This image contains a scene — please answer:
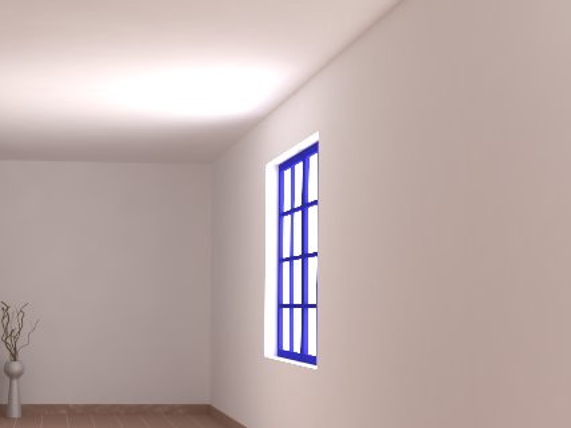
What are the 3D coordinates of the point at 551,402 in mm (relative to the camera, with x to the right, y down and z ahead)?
(850, 607, 3885)

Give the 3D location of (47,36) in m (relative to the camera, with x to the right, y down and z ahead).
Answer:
(-1.25, -0.93, 6.22)

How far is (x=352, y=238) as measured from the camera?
252 inches

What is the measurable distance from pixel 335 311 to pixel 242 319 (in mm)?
3224

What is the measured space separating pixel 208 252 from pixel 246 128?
2553mm

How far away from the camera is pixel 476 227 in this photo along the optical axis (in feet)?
15.1

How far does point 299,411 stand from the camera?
7.58m

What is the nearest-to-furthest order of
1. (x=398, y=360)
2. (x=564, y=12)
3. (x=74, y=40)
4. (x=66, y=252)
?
(x=564, y=12) → (x=398, y=360) → (x=74, y=40) → (x=66, y=252)

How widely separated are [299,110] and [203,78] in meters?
0.74

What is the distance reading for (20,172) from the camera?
453 inches

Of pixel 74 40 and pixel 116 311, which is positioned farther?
pixel 116 311

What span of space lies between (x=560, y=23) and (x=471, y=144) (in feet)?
2.73

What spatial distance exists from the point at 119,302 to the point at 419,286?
6.74 meters

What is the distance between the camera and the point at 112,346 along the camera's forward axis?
37.9 feet

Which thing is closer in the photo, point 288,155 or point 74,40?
point 74,40

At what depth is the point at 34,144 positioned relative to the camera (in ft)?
34.0

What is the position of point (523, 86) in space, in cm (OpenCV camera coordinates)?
(80, -43, 421)

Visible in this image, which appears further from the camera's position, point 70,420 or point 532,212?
point 70,420

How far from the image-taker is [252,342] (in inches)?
367

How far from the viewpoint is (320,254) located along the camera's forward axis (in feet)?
23.3

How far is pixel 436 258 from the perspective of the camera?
504 cm

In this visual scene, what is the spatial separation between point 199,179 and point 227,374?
7.25 ft

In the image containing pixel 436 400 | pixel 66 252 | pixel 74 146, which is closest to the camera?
pixel 436 400
